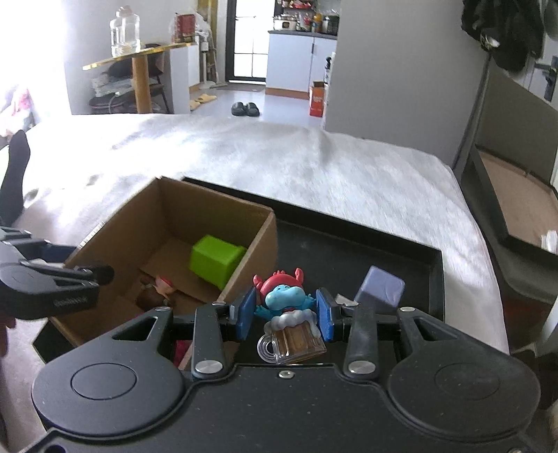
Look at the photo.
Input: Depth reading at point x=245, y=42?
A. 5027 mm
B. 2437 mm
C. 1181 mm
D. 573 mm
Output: B. 2437 mm
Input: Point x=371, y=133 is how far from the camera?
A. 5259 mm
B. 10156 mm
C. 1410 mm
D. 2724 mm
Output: C. 1410 mm
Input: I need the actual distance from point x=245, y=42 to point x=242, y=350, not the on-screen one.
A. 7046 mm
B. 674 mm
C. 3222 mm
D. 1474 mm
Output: C. 3222 mm
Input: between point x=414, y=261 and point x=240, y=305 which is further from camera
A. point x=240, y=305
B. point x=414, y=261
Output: B. point x=414, y=261
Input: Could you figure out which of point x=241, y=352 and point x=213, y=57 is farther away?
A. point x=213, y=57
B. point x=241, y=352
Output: A. point x=213, y=57
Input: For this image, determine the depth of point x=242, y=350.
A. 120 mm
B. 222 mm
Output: B. 222 mm
